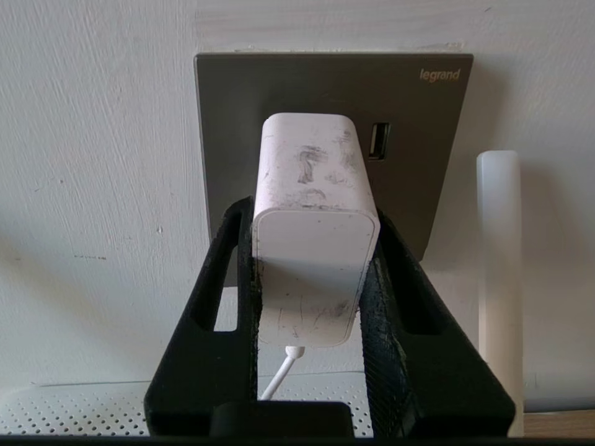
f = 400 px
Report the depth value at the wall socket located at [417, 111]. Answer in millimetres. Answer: Approximately 135 mm.
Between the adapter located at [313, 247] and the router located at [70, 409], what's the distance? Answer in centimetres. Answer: It's about 16.9 cm.
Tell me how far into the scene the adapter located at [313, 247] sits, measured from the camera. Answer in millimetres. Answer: It's roughly 99 mm from the lens.
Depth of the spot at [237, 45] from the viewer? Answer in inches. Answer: Roughly 5.0 in.
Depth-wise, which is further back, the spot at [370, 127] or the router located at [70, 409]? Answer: My answer is the router located at [70, 409].
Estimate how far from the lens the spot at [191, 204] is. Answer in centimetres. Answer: It's 15.2 cm away.
